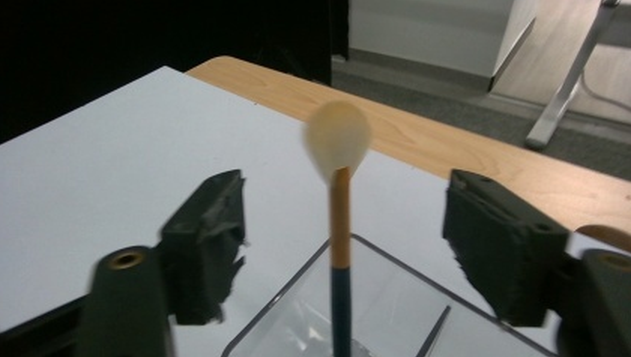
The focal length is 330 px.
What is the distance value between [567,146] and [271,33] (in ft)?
3.984

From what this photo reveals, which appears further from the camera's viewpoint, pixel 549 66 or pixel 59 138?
pixel 549 66

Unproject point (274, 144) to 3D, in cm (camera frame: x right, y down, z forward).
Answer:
(-4.1, -3.4, 32.4)

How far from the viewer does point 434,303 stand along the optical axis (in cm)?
20.1

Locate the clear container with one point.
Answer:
(388, 299)

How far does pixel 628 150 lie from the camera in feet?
3.847

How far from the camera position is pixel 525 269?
66 millimetres

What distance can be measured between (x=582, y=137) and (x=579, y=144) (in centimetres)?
5.5

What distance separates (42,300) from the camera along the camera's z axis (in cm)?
22.5

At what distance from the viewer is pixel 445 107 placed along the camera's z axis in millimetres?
1444

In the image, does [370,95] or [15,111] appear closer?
[15,111]

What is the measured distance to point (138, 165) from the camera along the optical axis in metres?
0.319

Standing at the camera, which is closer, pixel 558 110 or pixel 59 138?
pixel 59 138

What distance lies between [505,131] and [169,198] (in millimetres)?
1366

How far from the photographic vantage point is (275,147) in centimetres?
32.0

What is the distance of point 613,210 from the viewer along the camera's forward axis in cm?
25.6

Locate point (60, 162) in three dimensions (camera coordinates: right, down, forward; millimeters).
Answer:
(-263, -16, 334)

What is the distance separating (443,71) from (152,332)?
1.704 m
